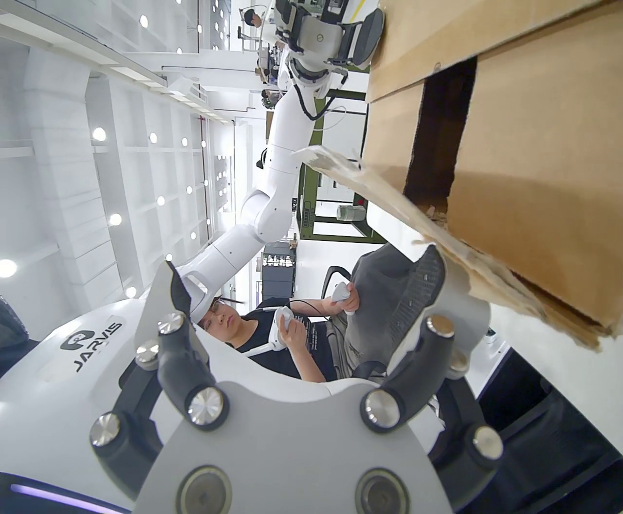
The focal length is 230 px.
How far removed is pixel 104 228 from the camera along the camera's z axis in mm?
4448

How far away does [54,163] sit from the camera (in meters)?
3.47

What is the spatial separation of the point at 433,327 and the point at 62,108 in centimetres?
569.7

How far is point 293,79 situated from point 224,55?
245.26 inches

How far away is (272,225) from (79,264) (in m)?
5.30

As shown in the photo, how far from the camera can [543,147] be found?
90 mm

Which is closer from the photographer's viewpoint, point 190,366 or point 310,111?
point 190,366

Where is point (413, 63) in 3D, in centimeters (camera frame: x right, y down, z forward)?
(9.8, -16.1, 19.0)

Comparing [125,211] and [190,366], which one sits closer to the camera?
[190,366]

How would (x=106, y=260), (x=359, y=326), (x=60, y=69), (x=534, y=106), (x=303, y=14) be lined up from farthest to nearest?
(x=106, y=260), (x=60, y=69), (x=359, y=326), (x=303, y=14), (x=534, y=106)

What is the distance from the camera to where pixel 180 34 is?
5215 mm

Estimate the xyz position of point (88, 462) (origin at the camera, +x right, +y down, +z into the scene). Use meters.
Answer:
(-0.193, 0.197, 0.183)

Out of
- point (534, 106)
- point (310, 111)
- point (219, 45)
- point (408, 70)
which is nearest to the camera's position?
point (534, 106)

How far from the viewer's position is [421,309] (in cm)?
8.0

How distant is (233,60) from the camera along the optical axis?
193.08 inches

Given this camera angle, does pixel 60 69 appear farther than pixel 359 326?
Yes

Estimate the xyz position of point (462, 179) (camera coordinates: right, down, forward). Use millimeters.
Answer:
(102, -43, 140)

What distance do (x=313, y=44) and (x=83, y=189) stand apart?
5.52 m

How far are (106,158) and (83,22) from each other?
222.9 cm

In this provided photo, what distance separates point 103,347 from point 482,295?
0.34 meters

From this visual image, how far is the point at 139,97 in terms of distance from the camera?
15.435 ft

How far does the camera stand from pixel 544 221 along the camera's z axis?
0.09 meters

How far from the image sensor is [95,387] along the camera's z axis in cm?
21.9
